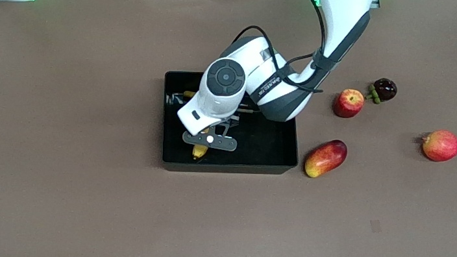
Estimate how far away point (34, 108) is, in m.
1.15
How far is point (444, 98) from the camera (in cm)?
116.0
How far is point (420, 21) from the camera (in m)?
1.24
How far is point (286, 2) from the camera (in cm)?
125.8
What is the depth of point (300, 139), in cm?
111.6
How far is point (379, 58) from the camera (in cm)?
119.5
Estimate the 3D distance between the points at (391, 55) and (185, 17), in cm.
59.2
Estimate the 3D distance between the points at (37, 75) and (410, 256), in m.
1.07
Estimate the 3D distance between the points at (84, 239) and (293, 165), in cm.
54.7
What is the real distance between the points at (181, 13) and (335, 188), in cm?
64.2
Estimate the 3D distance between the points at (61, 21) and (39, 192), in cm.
50.5
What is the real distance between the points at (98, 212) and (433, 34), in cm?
106.6
